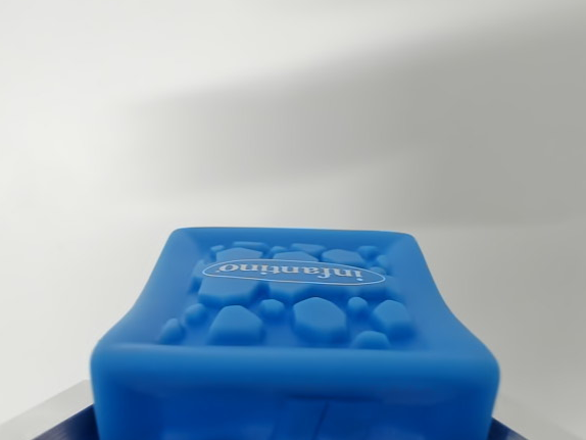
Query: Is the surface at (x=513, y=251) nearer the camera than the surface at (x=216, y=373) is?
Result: No
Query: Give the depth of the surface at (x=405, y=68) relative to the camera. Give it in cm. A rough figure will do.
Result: 21 centimeters
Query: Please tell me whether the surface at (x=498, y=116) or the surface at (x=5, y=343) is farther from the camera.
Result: The surface at (x=5, y=343)
